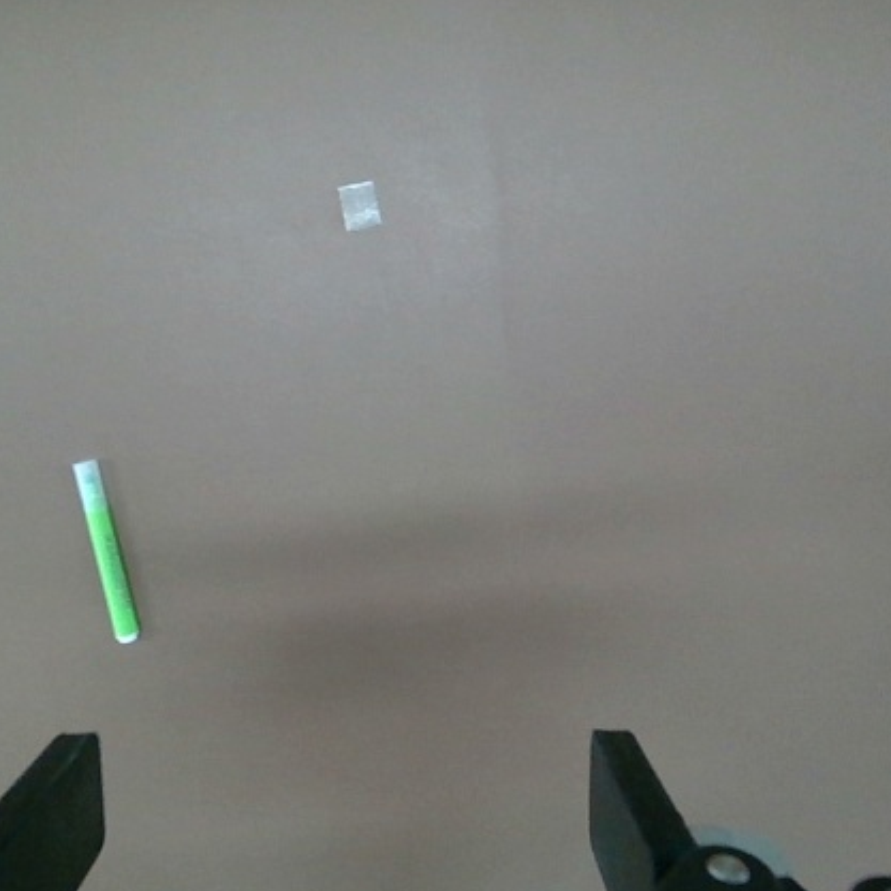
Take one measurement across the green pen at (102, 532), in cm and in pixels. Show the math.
Physical size ≈ 13.3 cm
Endpoints: (84, 460), (130, 642)
Size in pixels = √((130 − 84)² + (642 − 460)²) = 188 px
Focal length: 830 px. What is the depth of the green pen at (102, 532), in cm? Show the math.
Depth = focal length × physical size / size in pixels = 830 × 13.3 / 188 = 58.7 cm
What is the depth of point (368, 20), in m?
0.545
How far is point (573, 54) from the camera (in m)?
0.547
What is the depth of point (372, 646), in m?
0.595
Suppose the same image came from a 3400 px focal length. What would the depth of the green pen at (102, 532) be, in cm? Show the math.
Depth = focal length × physical size / size in pixels = 3400 × 13.3 / 188 = 240.5 cm
